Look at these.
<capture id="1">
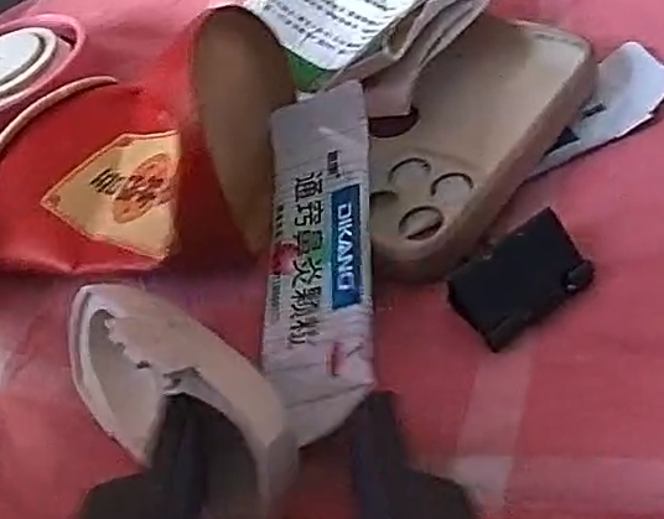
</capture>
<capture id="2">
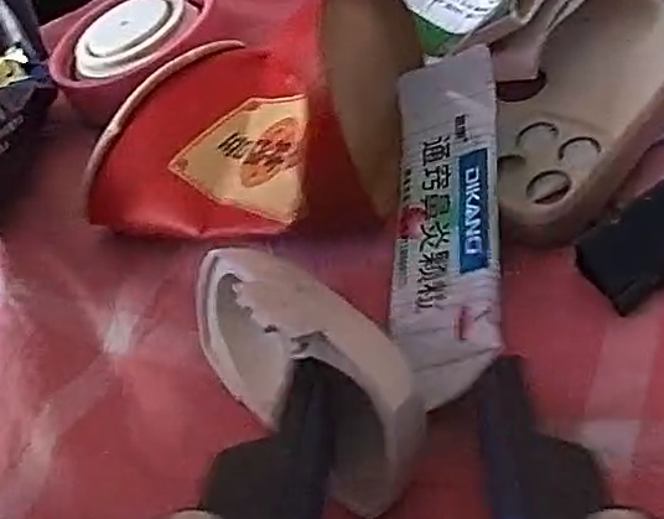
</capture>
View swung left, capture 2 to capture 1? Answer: no
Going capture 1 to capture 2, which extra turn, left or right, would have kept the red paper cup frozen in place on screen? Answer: right
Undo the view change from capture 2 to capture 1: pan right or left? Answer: left
